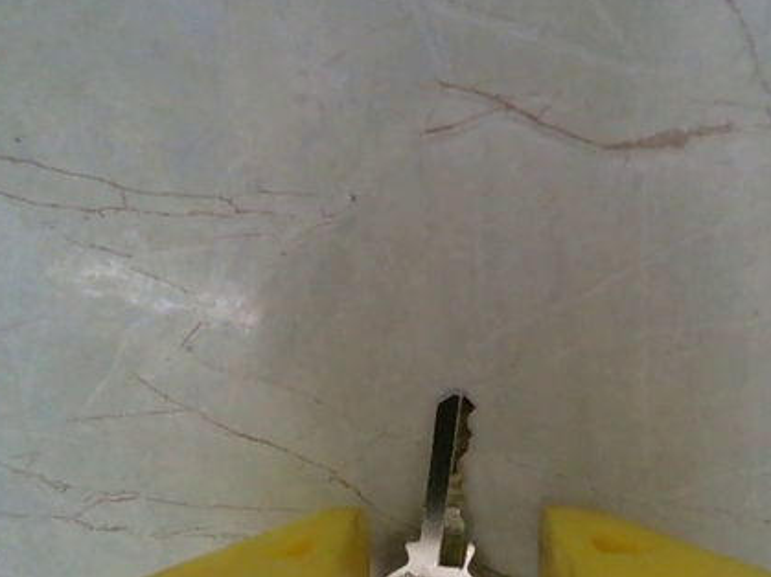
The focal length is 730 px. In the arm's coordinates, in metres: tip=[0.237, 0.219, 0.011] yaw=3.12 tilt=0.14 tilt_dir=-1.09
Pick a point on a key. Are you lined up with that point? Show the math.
Key: pixel (442, 473)
Spot straight below the gripper: (452, 544)
Offset right in the picture ≈ -0.001 m
Offset up in the picture ≈ 0.011 m
Picture right, in the arm's axes = (cos(yaw), sin(yaw)) = (cos(3.12), sin(3.12)) = (-1.000, 0.022)
Picture up, in the arm's axes = (-sin(yaw), cos(yaw)) = (-0.022, -1.000)
Move = offset right × picture right + offset up × picture up = -0.001 × (-1.000, 0.022) + 0.011 × (-0.022, -1.000) = (0.001, -0.011) m
New position = tip + move = (0.237, 0.219) + (0.001, -0.011) = (0.238, 0.208) m
Distance to move = √(0.001² + (-0.011)²) = 0.011 m
Lined up (within 0.02 m)? 0.011 < 0.02, so yes
